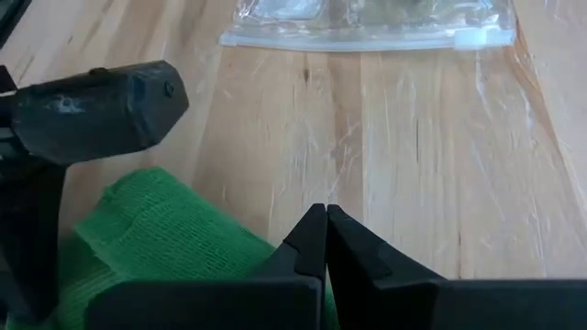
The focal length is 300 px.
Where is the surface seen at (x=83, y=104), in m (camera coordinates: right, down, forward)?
(-0.058, -0.017, 0.079)

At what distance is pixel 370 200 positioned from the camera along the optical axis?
136 mm

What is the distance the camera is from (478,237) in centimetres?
12.2

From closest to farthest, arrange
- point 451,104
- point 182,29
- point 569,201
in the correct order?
point 569,201, point 451,104, point 182,29

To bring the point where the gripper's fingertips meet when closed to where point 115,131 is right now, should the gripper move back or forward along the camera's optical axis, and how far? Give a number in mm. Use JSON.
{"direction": "back", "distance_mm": 27}

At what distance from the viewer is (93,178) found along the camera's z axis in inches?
6.49

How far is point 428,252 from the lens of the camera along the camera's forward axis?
0.123m

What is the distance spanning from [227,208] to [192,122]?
0.191ft

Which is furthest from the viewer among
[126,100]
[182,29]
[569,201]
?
[182,29]

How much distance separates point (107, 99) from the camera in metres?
0.079

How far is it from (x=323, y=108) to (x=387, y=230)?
7.1cm

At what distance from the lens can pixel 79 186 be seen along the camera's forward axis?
6.46 inches

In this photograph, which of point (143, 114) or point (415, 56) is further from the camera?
point (415, 56)

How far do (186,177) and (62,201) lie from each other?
73 mm

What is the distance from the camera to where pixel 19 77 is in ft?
0.690

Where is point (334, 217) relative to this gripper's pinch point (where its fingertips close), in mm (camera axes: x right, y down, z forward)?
(0, -2, -16)

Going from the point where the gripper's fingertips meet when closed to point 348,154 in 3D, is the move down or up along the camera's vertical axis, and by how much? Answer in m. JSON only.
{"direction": "up", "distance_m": 0.024}

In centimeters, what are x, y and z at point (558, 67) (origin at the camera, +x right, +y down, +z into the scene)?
(13.0, -4.9, 14.8)

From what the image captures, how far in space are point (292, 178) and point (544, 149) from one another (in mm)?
115

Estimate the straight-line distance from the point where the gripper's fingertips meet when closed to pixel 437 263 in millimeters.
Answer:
52

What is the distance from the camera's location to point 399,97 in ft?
0.508

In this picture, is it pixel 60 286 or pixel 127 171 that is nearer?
pixel 60 286

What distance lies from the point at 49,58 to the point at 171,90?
17.3 cm

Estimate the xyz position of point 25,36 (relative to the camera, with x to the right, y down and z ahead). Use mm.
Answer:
(-212, -101, 229)

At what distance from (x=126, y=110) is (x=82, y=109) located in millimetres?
11

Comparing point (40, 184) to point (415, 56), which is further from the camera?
point (415, 56)

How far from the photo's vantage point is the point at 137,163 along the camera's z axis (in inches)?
6.47
